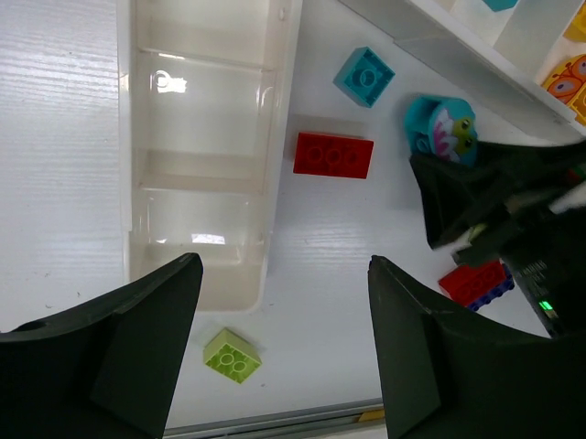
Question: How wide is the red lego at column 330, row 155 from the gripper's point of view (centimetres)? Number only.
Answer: 3.1

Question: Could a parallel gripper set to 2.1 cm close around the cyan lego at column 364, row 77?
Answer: no

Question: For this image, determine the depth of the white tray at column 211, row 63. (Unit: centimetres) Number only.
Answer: 25.6

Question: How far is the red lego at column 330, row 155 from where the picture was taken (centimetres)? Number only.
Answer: 28.7

